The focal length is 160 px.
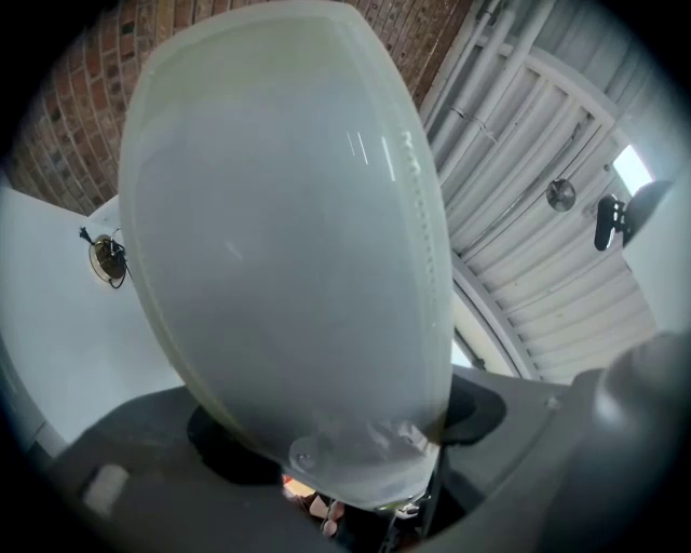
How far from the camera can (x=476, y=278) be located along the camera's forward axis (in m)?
1.426

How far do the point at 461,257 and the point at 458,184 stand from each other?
0.736 meters

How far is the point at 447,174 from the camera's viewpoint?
0.947 m

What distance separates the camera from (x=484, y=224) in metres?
1.190

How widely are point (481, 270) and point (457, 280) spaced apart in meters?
0.293

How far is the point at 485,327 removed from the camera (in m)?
1.296

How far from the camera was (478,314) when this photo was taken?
1349mm

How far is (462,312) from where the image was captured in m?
1.426

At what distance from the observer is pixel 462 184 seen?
1172 millimetres

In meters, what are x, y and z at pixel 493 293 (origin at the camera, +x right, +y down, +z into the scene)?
(1.488, 0.151, 1.336)

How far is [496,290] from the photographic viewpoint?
4.340ft

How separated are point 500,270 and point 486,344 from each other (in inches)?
29.16

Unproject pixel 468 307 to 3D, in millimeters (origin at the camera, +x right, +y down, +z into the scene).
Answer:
(1168, 281, 1371)

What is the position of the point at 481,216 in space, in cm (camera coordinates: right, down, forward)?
(119.5, -56.0, 117.8)

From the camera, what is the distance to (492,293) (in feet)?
4.422
